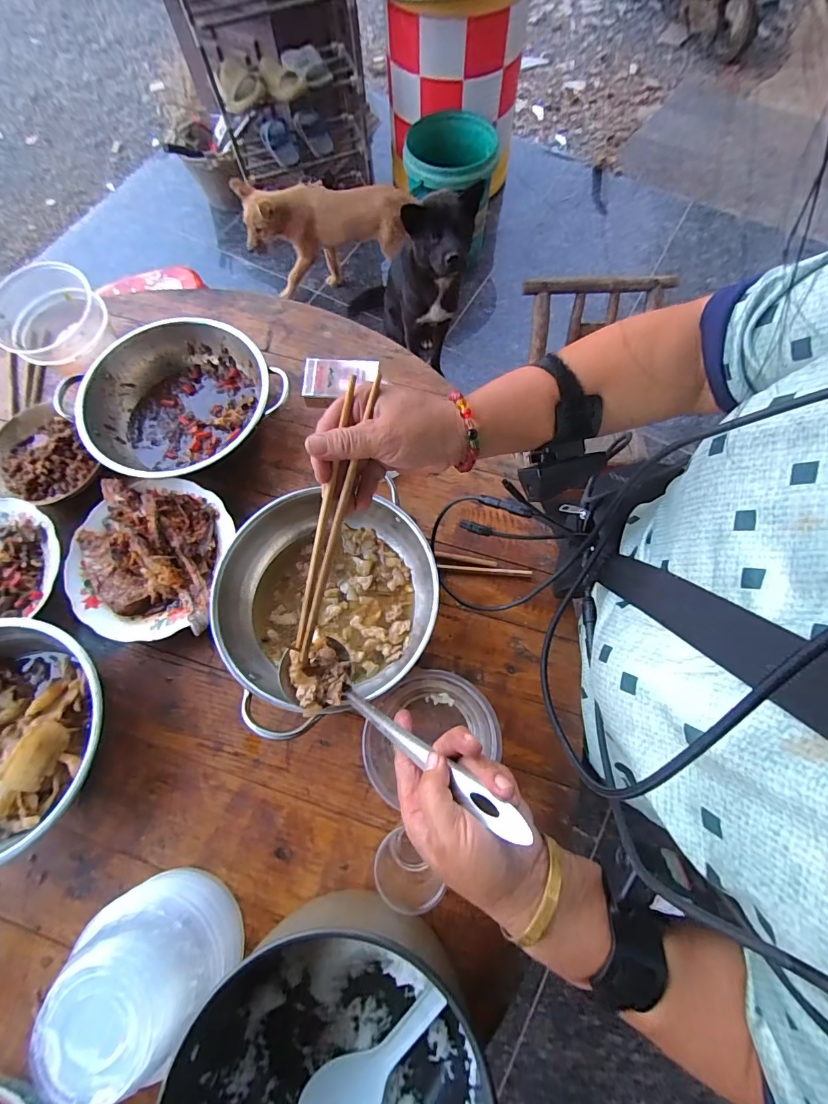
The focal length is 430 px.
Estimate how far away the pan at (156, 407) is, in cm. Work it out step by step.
Edges: (93, 459), (248, 337)
Actual size ≈ 27.0 cm
Size in the image = √((248 - 93)² + (459 - 337)²) = 197 px
Depth = focal length × actual size / size in the image = 430 × 27.0 / 197 = 58.9 cm
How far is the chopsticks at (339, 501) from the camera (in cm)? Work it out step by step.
Edges: (379, 372), (303, 666)
Actual size ≈ 23.6 cm
Size in the image = √((379 - 303)² + (666 - 372)²) = 304 px
Depth = focal length × actual size / size in the image = 430 × 23.6 / 304 = 33.4 cm
